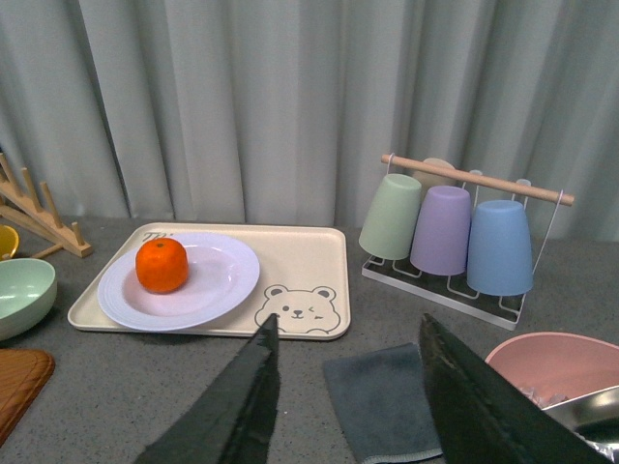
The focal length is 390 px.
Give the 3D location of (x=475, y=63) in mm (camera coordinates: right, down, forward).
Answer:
(262, -276, 607)

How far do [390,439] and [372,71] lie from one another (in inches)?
20.64

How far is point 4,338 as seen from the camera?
473mm

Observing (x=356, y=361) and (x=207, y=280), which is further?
(x=207, y=280)

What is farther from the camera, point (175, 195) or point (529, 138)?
point (175, 195)

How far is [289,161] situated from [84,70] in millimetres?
369

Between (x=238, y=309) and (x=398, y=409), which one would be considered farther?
(x=238, y=309)

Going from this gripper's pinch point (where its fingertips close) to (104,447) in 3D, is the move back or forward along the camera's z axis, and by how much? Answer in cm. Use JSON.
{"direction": "forward", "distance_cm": 27.1}

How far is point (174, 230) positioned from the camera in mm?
727

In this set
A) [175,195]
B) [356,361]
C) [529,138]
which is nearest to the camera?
[356,361]

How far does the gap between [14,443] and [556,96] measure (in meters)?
0.872

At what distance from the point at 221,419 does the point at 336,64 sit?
62.7cm

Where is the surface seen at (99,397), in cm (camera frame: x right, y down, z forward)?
(-23.1, 17.6, 41.7)

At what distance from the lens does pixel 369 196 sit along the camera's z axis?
72.3 centimetres

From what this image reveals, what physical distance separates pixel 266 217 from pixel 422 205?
1.083 feet

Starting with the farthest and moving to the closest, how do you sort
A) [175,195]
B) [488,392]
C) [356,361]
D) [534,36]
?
1. [175,195]
2. [534,36]
3. [356,361]
4. [488,392]

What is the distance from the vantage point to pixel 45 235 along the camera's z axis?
69.8cm

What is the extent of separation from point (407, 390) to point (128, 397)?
30.6cm

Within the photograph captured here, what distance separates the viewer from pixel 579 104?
2.080 ft

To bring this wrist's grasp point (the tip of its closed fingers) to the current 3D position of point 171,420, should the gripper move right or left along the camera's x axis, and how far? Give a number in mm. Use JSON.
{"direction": "left", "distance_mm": 151}

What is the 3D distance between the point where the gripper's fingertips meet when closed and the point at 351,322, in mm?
438

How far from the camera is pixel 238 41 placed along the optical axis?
596mm

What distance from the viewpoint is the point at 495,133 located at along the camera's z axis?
66.5 centimetres

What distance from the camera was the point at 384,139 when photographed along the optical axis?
0.664m

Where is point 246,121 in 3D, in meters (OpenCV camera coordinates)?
(-0.110, -0.199, 0.663)

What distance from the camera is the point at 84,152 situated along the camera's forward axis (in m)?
0.693

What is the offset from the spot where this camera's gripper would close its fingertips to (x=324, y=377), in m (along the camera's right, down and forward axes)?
(0.009, 0.140, 0.345)
